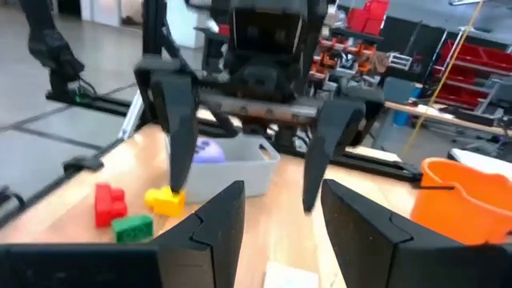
Question: Cutting the print down the middle and keeping only the left piece, would you still have most of the green block seen at x=132, y=227?
(A) no
(B) yes
Answer: (B)

Question: Swinging the camera right or left would put the red block seen at x=110, y=209 farther from the centre of view. Which is it?
(A) right
(B) left
Answer: (A)

Question: Is the red block seen at x=110, y=209 more or less of a hazard to an arm working on the right side of the view than to one on the left?
(A) less
(B) more
Answer: (A)

Question: Suppose a robot drags the green block seen at x=132, y=227 a little to the left. Relative to the image, is that away from the centre or toward the centre?
(A) toward the centre
(B) away from the centre
Answer: (B)

